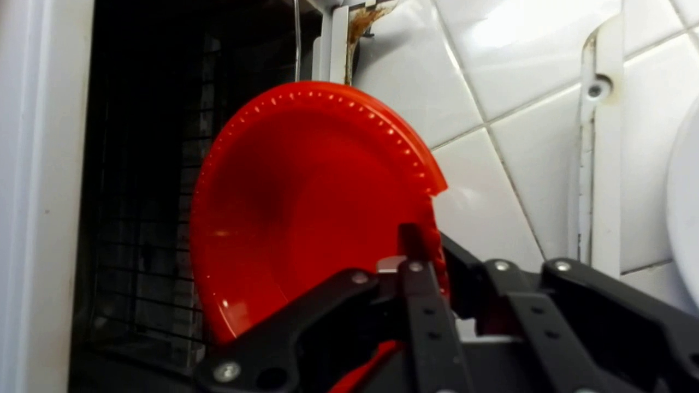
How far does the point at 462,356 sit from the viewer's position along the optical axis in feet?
0.26

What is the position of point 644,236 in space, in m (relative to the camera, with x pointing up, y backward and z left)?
(-0.020, -0.217, -0.158)

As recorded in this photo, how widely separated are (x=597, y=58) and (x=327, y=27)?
0.17 m

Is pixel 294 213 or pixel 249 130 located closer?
pixel 249 130

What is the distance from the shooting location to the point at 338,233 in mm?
206

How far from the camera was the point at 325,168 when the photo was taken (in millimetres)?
200

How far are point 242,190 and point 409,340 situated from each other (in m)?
0.14

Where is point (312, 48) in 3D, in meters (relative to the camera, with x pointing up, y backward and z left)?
(0.110, -0.291, 0.029)

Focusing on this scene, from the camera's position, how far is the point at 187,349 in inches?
12.09

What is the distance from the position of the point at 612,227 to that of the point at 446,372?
6.34 inches

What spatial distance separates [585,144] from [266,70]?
0.23 m

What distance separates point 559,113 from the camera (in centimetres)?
24.1

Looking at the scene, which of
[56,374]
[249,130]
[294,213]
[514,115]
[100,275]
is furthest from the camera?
[100,275]

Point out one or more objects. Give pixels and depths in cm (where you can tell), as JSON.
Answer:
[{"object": "dark wire rack", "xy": [149, 269]}, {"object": "tabletop", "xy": [404, 103], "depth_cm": 28.9}]

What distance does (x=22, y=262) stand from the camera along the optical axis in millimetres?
136

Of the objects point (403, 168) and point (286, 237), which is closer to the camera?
point (403, 168)

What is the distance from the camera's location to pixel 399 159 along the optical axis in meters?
0.15

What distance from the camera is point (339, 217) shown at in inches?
8.06
